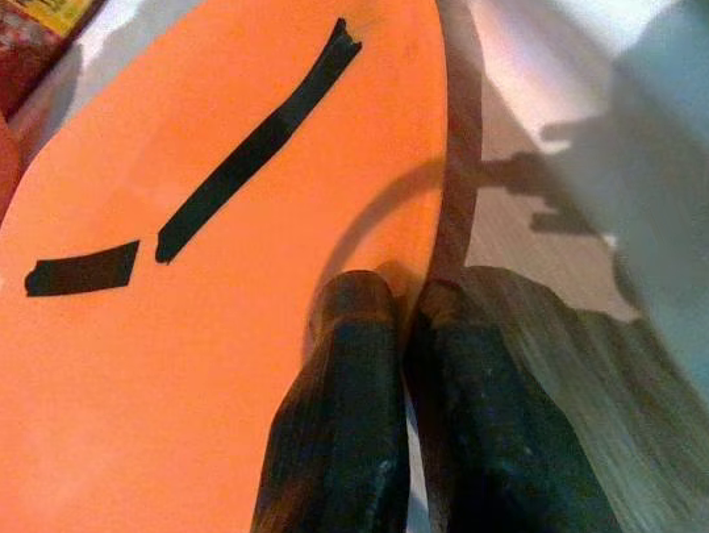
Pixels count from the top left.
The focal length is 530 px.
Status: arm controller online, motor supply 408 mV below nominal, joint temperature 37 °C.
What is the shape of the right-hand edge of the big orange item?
Smoothly curved
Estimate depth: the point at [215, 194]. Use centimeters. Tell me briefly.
16.5 centimeters, roughly.
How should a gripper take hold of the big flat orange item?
Pinch it gently by its edge, keeping clear of the black strips.
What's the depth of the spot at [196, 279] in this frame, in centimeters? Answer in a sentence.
Its depth is about 15.3 centimeters.
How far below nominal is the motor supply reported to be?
408 mV
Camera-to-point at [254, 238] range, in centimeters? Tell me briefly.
Depth: 14.3 centimeters.
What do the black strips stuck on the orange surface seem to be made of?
Black adhesive tape
